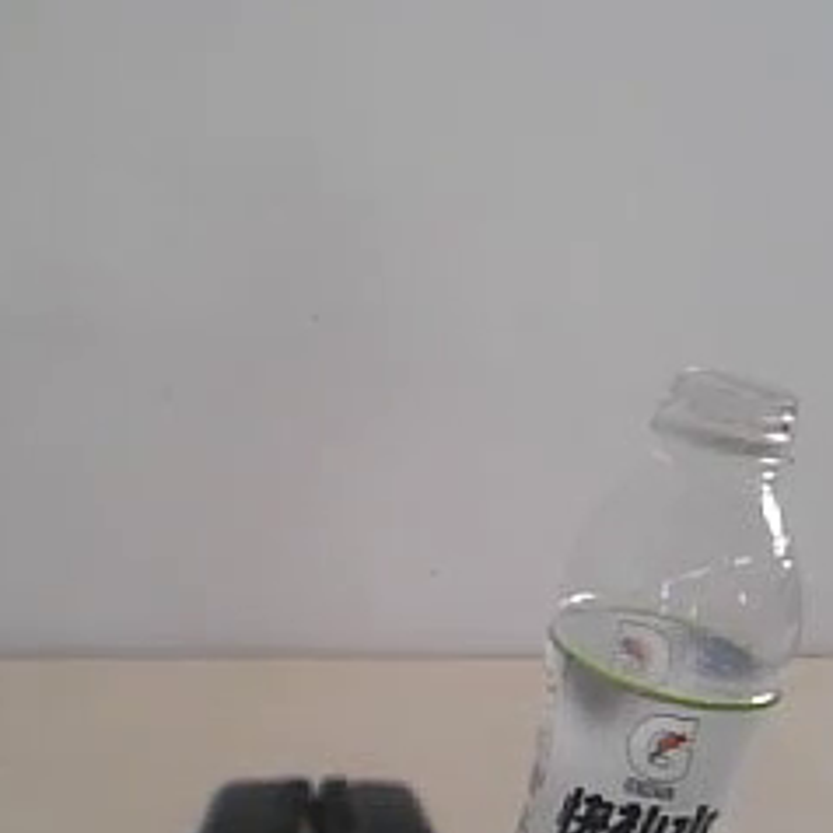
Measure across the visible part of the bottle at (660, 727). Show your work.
True span ≈ 5.5 cm
Endpoints: (552, 696), (743, 752)
Apparent span = √((743 − 552)² + (752 − 696)²) = 199 px
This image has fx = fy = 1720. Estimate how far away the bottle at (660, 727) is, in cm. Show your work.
Depth = focal length × true span ÷ apparent span = 1720 × 5.5 ÷ 199 = 47.5 cm
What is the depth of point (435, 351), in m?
0.773
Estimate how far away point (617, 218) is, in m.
0.780
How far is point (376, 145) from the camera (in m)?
0.721
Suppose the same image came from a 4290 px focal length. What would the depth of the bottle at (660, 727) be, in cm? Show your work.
Depth = focal length × true span ÷ apparent span = 4290 × 5.5 ÷ 199 = 118.6 cm
